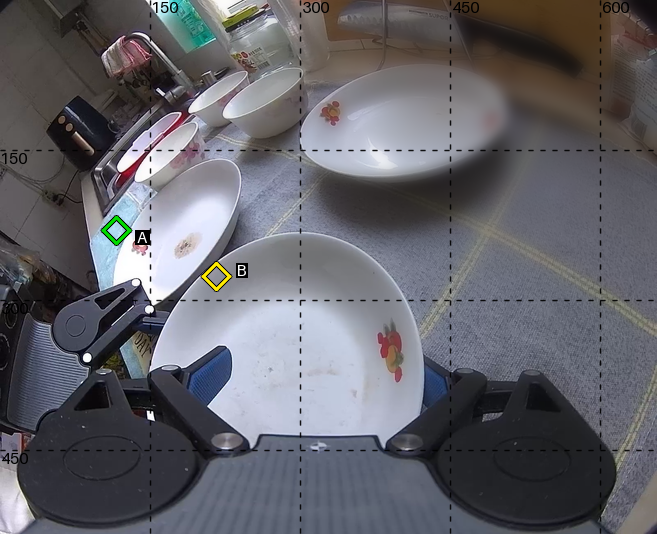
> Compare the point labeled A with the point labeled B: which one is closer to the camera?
The point labeled B.
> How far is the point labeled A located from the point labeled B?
About 36 cm.
